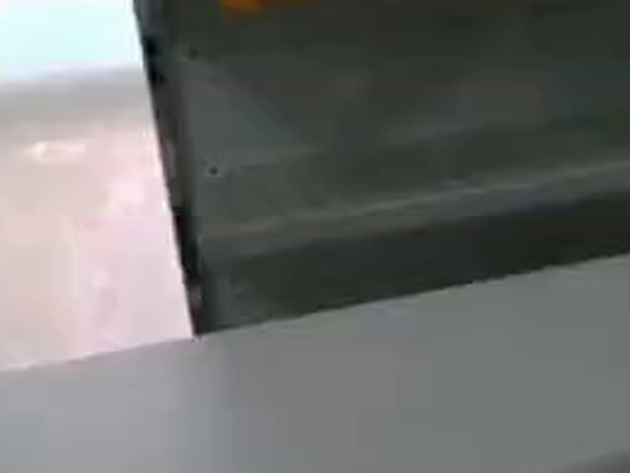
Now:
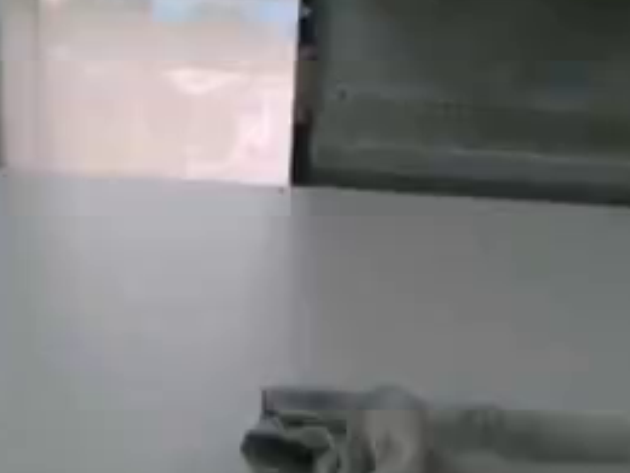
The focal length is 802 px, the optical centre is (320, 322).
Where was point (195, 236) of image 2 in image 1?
[117, 444]
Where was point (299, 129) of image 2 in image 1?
[180, 222]
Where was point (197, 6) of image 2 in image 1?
[42, 113]
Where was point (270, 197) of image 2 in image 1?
[179, 355]
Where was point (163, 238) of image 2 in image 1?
[82, 459]
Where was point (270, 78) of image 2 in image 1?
[136, 169]
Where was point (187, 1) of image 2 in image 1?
[31, 110]
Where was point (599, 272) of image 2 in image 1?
[566, 371]
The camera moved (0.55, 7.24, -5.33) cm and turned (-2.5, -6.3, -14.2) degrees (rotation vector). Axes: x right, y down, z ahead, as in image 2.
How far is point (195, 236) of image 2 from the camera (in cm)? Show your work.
Same point in image 1: (117, 444)
Lens distortion: small
With the camera's turn undone = (117, 444) rotated by (2.5, 6.3, 14.2) degrees = (190, 365)
Disparity in y = 365 - 236 = 129 px
Pixels from centre = 365 - 322 = 43 px
Depth = (focal length * move down - pixels from centre * move ahead) / disparity = (802 * 7.24 - 43 * (-5.33)) / 129 = (5806.48 - (-229.19)) / 129 = 6035.67 / 129 = 46.8 cm
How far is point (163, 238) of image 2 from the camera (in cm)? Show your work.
Same point in image 1: (82, 459)
Lens distortion: small
With the camera's turn undone = (82, 459) rotated by (2.5, 6.3, 14.2) degrees = (154, 371)
Disparity in y = 371 - 238 = 133 px
Pixels from centre = 371 - 322 = 49 px
Depth = (focal length * move down - pixels from centre * move ahead) / disparity = (802 * 7.24 - 49 * (-5.33)) / 133 = (5806.48 - (-261.17)) / 133 = 6067.65 / 133 = 45.6 cm
